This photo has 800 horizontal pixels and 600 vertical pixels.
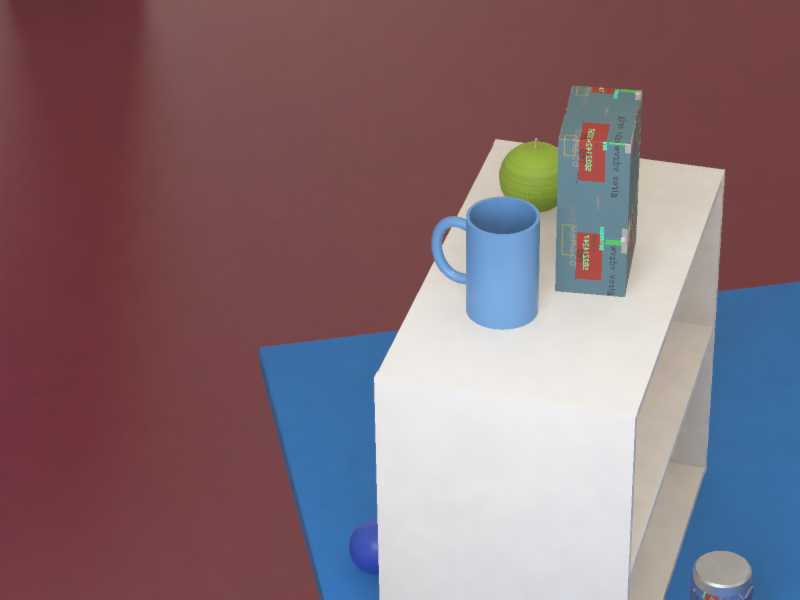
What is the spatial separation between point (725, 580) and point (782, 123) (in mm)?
2727

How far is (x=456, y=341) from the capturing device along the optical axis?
2367mm

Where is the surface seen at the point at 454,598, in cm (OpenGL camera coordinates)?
(5.0, -27.6, -243.7)

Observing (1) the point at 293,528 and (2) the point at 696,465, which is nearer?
(2) the point at 696,465

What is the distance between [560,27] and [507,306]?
124.84 inches

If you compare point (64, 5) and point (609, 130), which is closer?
point (609, 130)

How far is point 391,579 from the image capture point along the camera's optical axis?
2.446 meters

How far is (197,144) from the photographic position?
16.740 ft

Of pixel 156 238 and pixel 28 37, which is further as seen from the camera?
pixel 28 37

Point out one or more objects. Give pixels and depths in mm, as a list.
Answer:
- jar [721, 577]: 2518 mm

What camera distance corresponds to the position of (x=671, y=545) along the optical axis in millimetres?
2694

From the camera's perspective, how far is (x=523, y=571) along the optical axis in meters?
2.395

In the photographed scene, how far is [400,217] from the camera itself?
15.982 feet

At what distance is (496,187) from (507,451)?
14.04 inches

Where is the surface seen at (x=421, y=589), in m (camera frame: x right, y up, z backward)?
(0.020, -0.268, -2.442)

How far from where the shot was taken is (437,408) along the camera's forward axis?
2320 mm

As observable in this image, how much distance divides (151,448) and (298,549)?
0.361 meters

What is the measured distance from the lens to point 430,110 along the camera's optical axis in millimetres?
5198
